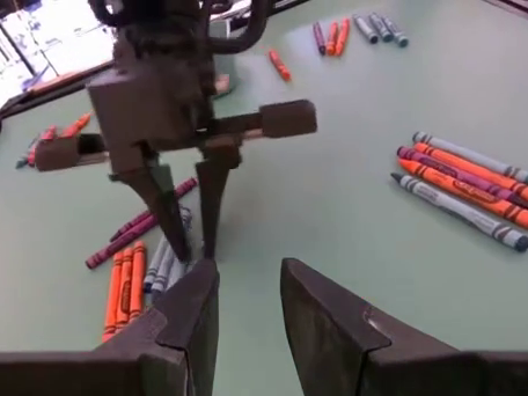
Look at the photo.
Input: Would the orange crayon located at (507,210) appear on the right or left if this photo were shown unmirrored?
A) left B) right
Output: B
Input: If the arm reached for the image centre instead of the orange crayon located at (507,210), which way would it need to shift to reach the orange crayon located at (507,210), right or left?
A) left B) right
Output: B
